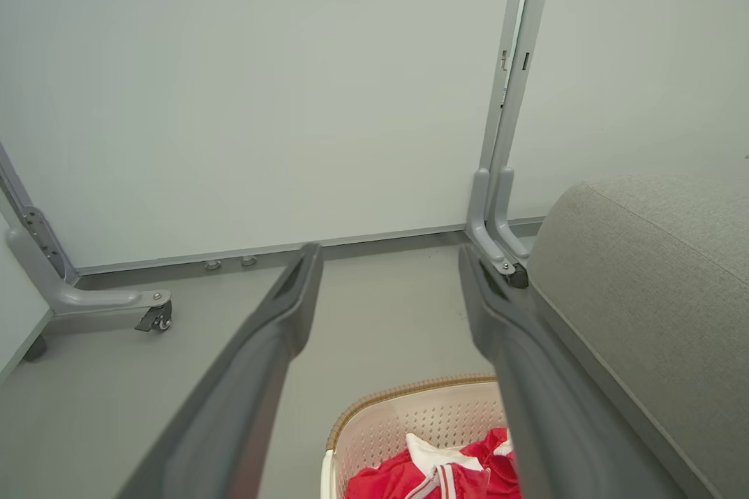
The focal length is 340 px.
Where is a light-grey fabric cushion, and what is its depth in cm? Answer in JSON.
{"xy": [676, 267], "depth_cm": 41.4}
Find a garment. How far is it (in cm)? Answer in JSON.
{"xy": [434, 473], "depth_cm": 35.8}
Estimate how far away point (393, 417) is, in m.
0.451
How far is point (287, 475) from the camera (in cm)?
48.6
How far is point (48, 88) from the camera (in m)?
0.544
